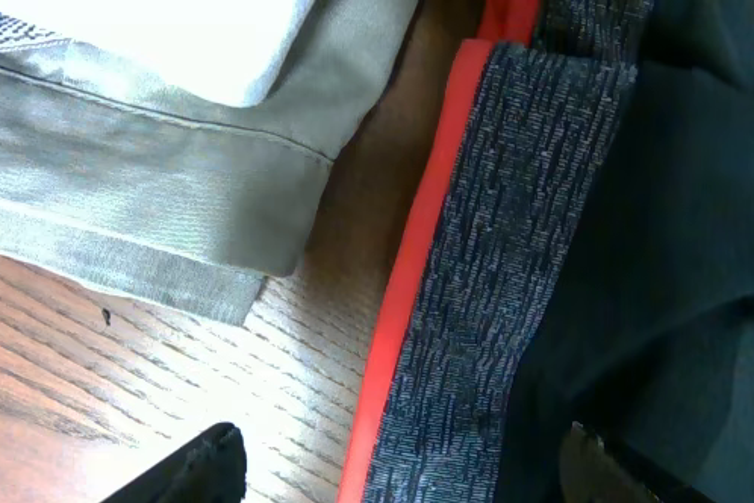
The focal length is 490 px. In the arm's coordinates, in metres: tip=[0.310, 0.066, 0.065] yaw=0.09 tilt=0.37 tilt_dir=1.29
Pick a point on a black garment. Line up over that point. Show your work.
Black garment: at (706, 350)
Where the gripper would land: (376, 366)
Offset right in the image: about 0.118 m
Offset up in the image: about -0.002 m
Image right, in the arm's axes = (cos(yaw), sin(yaw)) = (cos(0.09), sin(0.09)) = (0.996, 0.090)
Image up, in the arm's axes = (-sin(yaw), cos(yaw)) = (-0.090, 0.996)
Move = offset right * image right + offset up * image up = 0.118 * (0.996, 0.090) + (-0.002) * (-0.090, 0.996) = (0.118, 0.009) m
New position = tip + move = (0.310, 0.066) + (0.118, 0.009) = (0.428, 0.075) m
Length of the move = sqrt(0.118^2 + 0.009^2) = 0.118 m
Lined up already (within 0.02 m)? 0.118 >= 0.02, so no
